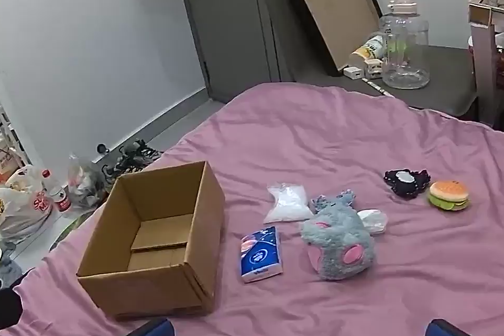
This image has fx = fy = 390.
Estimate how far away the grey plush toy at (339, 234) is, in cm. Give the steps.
True span ≈ 6.9 cm
Edge pixels: (308, 248), (363, 224)
Apparent span = sqrt((363 - 308)^2 + (248 - 224)^2) = 60 px
Depth = focal length * true span / apparent span = 390 * 6.9 / 60 = 44.9 cm
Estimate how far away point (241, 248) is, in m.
0.54
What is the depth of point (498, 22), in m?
0.55
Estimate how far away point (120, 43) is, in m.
1.41
